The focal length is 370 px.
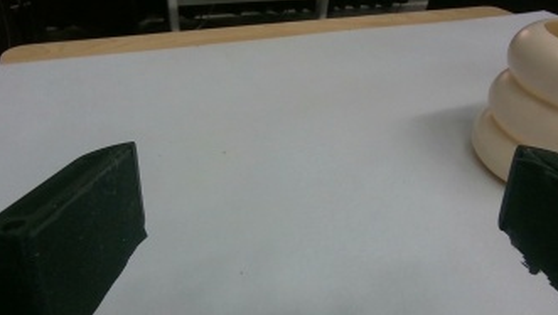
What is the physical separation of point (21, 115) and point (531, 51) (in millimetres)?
370

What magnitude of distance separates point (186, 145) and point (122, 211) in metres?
0.199

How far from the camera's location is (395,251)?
0.209 metres

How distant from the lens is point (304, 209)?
9.09 inches

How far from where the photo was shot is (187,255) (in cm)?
20.2

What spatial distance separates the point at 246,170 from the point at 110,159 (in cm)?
17.9

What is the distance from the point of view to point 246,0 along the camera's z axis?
1770mm

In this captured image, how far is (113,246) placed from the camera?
0.077 m

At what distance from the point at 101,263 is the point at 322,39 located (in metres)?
0.422

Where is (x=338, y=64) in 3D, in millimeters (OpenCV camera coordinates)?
(64, -101, 395)

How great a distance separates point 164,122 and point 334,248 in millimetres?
171

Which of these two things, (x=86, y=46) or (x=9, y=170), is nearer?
(x=9, y=170)

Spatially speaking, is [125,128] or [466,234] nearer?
[466,234]

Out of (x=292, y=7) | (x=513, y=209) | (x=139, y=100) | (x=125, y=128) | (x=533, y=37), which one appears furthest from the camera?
(x=292, y=7)

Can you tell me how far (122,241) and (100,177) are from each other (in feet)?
0.052

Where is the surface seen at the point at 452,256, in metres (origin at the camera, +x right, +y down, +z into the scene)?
(0.099, 0.057, 0.208)

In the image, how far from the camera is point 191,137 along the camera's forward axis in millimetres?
282

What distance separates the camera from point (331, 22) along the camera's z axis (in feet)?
1.811

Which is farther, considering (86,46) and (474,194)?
(86,46)

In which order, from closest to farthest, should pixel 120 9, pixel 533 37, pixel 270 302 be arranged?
pixel 270 302
pixel 533 37
pixel 120 9

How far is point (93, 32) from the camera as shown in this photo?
1.703m

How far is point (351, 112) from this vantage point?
0.322 metres

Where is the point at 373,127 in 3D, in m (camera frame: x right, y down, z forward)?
(0.079, -0.026, 0.305)
